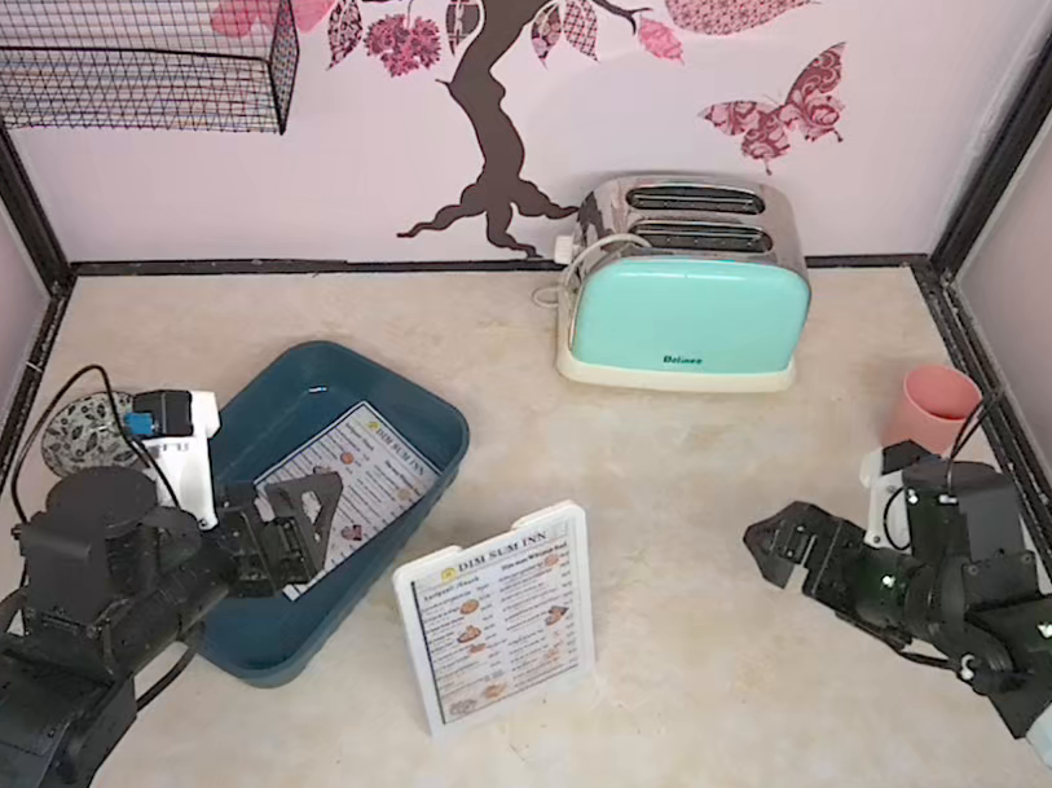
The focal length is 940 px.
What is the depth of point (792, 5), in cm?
101.7
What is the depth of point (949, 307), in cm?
125.1
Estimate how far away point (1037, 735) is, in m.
0.534
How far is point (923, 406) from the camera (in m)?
0.965
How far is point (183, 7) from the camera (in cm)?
95.0
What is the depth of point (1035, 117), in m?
1.076
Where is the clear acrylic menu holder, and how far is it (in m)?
(506, 621), 0.803 m
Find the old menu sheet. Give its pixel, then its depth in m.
(498, 624), 0.803 m
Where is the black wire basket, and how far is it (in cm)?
(194, 27), 96.4 cm
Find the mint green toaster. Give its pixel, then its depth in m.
(678, 280), 0.994 m
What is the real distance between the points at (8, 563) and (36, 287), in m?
0.427
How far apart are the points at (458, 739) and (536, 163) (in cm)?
68.2
